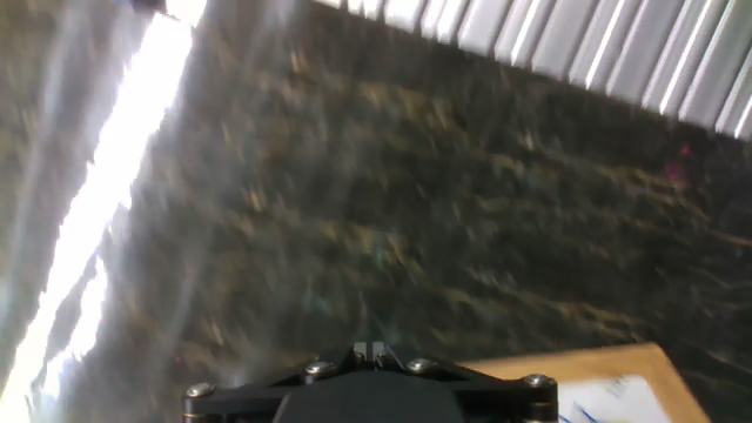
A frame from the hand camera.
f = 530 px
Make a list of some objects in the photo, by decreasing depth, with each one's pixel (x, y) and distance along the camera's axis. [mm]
- corrugated metal panel: [691, 60]; 538 mm
- wooden framed whiteboard: [648, 361]; 537 mm

